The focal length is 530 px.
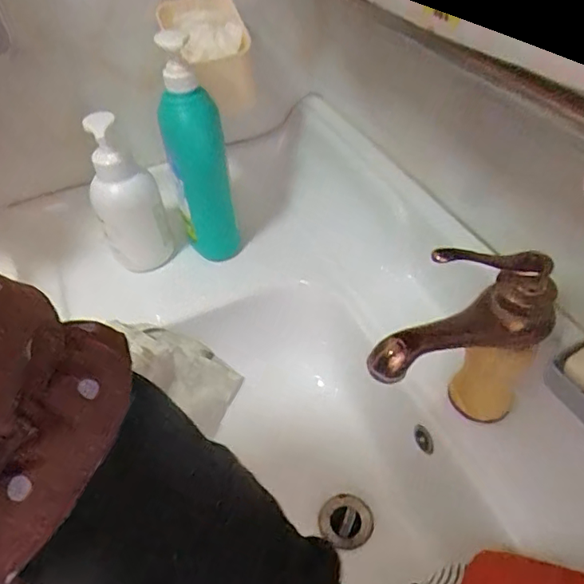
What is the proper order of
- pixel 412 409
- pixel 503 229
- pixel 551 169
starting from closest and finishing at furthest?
1. pixel 412 409
2. pixel 551 169
3. pixel 503 229

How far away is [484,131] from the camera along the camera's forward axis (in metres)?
0.552

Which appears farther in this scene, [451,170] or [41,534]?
[451,170]

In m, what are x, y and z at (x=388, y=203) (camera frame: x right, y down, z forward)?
(0.125, -0.115, 0.686)

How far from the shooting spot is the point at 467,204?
0.796m

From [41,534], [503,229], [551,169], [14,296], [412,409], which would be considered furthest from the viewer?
[503,229]

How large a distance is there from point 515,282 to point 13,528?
35.6cm

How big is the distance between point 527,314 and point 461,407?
0.148 meters

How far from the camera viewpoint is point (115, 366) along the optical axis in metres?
0.248

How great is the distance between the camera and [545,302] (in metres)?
0.407

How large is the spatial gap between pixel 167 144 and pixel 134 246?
133mm

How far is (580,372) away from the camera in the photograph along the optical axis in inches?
13.85

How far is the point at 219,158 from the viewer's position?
2.048ft

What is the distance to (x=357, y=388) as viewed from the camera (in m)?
0.625

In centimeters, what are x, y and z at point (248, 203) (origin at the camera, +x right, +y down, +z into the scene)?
(-6.5, -13.2, 79.3)

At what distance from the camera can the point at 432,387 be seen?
545mm

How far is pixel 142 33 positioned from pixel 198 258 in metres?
0.292

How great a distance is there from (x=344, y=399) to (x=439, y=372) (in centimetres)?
14.2

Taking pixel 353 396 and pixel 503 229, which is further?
pixel 503 229

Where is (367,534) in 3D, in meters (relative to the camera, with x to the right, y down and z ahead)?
(0.083, 0.267, 0.585)

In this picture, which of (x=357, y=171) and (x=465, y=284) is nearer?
(x=465, y=284)

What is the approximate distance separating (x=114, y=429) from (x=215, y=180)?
45.7 centimetres

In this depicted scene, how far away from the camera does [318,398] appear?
653mm
